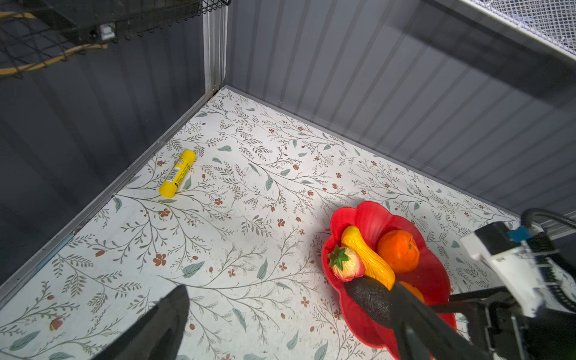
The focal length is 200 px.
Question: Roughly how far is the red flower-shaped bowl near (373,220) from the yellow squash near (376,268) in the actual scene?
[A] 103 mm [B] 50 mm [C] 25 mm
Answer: [A] 103 mm

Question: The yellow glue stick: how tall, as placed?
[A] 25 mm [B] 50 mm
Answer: [A] 25 mm

